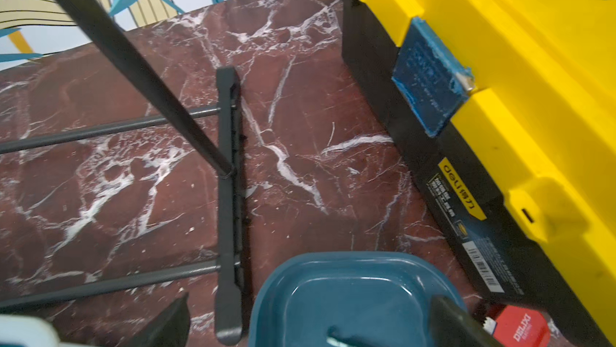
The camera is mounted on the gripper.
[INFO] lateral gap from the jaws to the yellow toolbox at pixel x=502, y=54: right: 10.3 centimetres
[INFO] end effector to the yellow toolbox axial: 8.2 centimetres
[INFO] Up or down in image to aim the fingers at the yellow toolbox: up
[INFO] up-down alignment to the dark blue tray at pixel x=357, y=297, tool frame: down: 12.8 centimetres
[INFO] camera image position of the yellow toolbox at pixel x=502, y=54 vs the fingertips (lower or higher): higher
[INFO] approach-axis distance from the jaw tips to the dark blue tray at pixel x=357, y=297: 10.3 centimetres
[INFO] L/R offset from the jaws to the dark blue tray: right: 4.7 centimetres
